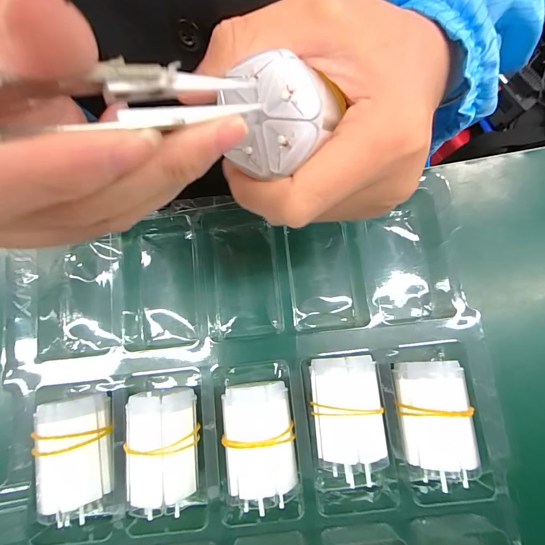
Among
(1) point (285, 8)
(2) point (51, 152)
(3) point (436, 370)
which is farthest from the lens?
(3) point (436, 370)

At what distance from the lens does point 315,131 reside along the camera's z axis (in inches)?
4.13

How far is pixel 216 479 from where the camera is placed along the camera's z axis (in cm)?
18.8

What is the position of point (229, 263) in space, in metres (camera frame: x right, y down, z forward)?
(-0.030, -0.006, 0.237)

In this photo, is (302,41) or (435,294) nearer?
(302,41)

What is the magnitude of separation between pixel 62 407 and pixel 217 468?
92 mm

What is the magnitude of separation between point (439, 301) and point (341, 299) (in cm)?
6.5

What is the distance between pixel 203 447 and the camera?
192mm

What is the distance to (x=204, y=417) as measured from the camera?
0.20m

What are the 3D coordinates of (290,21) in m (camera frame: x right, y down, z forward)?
(0.006, -0.084, 0.112)

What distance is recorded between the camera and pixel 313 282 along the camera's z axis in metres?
0.23

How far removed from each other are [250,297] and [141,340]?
0.262 feet

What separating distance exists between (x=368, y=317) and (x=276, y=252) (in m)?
0.08

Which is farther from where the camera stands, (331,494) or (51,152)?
(331,494)

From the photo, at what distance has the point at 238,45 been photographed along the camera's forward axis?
0.11 m

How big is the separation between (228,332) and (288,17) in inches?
6.87

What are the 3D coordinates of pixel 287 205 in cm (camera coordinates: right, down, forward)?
(0.5, -2.2, 11.0)

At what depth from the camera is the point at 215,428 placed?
0.637 ft

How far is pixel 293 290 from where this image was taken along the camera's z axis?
0.23 metres

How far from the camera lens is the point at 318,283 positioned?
0.23 m

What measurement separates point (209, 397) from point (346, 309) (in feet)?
0.34

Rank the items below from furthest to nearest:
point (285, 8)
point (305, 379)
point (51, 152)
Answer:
point (305, 379), point (285, 8), point (51, 152)

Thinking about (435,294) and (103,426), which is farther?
(435,294)
